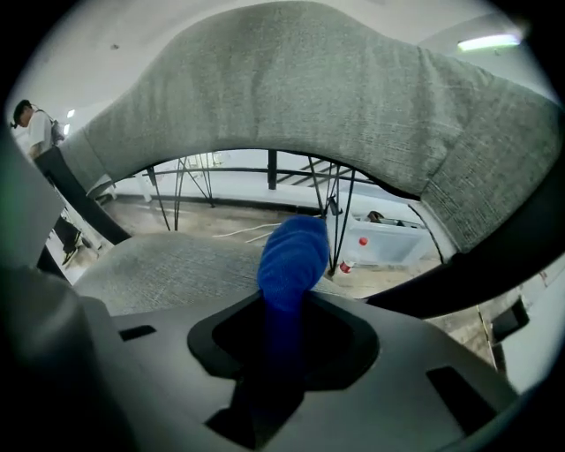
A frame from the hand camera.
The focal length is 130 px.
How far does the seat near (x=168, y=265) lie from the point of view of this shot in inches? The seat near (x=168, y=265) sits about 4.8 in away.
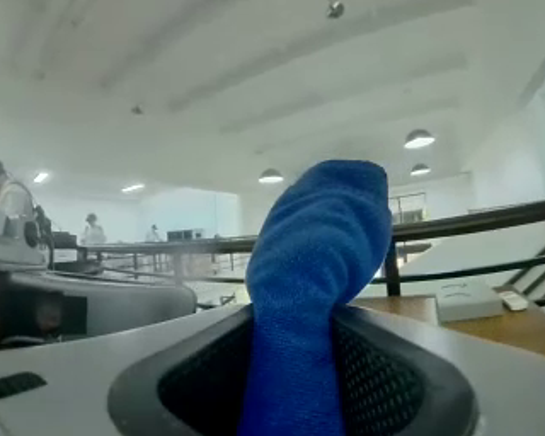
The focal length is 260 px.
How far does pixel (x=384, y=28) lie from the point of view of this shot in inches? Pixel (x=384, y=28) sits about 107.4 in away.
